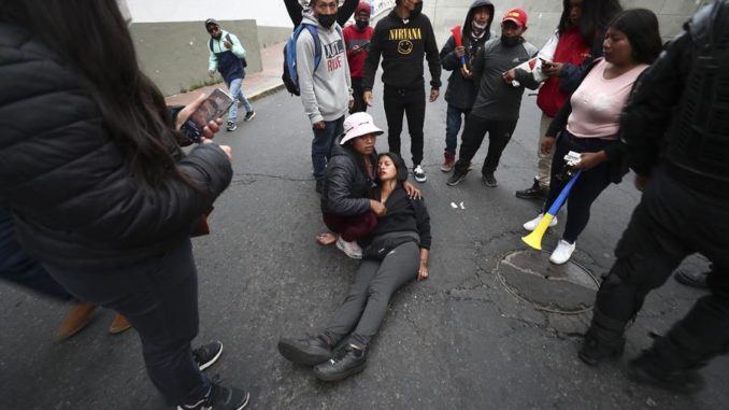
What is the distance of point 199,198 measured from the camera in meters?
1.04

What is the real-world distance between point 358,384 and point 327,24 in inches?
115

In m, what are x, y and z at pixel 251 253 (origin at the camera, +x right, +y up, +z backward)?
(-0.95, -0.41, -2.76)

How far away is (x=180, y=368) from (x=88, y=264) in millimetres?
605

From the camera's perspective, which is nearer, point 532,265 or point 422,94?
point 532,265

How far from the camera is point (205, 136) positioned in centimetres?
143

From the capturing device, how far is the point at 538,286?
7.97ft

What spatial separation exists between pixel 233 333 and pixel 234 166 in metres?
2.68

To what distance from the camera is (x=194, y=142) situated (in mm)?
1514

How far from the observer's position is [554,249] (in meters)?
2.83

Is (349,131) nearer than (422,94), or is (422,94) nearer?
(349,131)

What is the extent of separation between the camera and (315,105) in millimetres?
3115

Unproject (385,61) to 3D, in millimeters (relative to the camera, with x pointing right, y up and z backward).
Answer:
(225, 1537, -3533)

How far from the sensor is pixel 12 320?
2131mm

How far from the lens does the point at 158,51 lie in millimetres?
6969

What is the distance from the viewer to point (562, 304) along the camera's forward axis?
2.30 meters

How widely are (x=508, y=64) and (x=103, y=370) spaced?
392 centimetres

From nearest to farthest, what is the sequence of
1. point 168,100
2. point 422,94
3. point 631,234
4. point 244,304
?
point 631,234 < point 244,304 < point 422,94 < point 168,100

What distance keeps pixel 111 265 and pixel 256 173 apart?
3.20 meters

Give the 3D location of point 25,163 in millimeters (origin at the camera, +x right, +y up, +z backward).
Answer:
(-757, 94, -733)

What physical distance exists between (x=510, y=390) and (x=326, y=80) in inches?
113

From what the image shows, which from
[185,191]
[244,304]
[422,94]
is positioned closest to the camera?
[185,191]
